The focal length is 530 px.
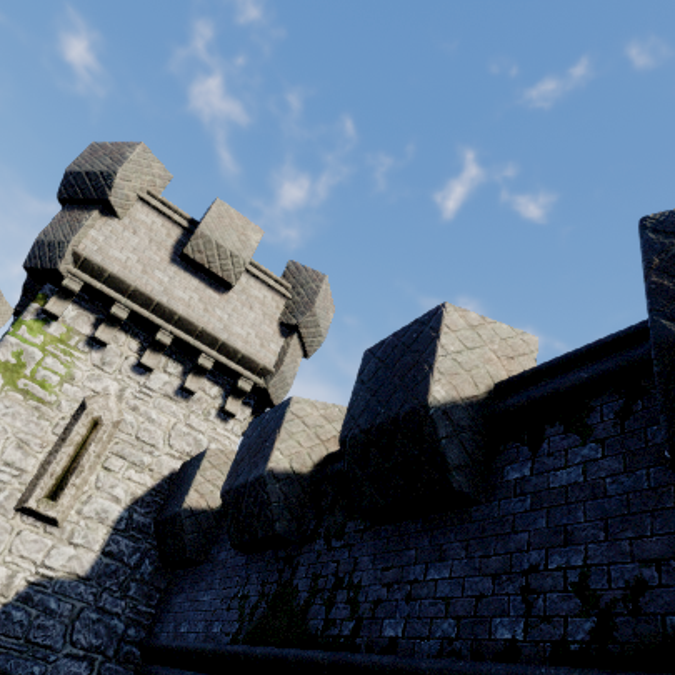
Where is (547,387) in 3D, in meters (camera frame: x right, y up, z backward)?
(1.75, -0.42, -4.41)

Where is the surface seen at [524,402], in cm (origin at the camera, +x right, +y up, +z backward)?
(161, -57, -455)

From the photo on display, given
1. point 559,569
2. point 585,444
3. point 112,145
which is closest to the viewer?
point 559,569

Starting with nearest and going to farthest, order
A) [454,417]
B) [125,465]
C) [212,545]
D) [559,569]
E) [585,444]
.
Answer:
[559,569], [585,444], [454,417], [212,545], [125,465]

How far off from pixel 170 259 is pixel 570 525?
10380 mm

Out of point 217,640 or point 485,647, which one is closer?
point 485,647

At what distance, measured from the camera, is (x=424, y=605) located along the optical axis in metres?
4.28

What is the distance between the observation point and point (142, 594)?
9394 millimetres

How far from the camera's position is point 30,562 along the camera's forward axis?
8665mm

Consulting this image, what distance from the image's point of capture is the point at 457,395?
4806 millimetres

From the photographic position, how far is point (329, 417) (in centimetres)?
768

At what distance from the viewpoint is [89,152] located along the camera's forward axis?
40.0ft

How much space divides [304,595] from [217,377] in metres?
6.94

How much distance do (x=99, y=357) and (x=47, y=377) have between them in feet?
3.34

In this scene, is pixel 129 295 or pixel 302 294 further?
pixel 302 294

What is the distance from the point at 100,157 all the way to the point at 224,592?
9.48 m

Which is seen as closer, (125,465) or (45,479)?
(45,479)

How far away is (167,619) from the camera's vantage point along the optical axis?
8706 mm

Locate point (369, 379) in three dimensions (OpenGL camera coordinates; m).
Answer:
(0.34, -0.46, -5.72)

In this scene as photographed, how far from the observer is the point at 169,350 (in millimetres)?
11616

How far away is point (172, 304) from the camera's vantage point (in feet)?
37.9

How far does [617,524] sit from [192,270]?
10562mm

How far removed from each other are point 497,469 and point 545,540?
849mm
